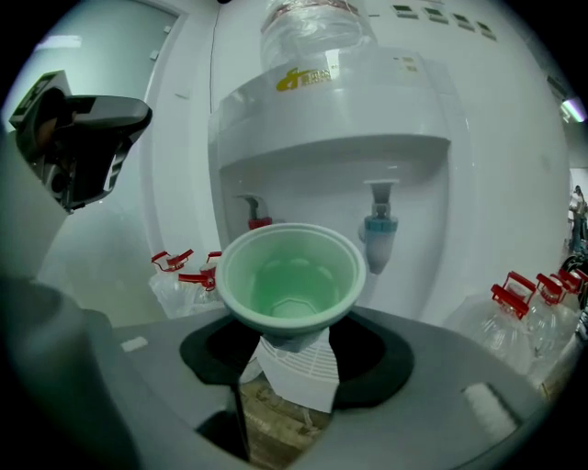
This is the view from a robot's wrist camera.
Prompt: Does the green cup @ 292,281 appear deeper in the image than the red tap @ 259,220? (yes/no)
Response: No

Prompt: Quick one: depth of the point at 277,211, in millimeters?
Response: The camera is 171 millimeters from the point at 277,211.

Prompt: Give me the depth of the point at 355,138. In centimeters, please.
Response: Somewhere near 9.4 centimeters.

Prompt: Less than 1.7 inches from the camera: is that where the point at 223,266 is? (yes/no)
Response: No

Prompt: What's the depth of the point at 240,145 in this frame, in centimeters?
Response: About 13.7 centimeters from the camera.

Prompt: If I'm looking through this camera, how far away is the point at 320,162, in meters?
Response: I'd say 0.131 meters.

